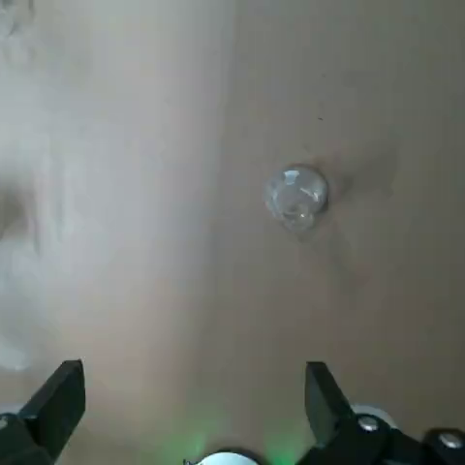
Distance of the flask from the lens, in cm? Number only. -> 56.7
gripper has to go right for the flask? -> Yep.
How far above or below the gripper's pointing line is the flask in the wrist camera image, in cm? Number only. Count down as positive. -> -6.5
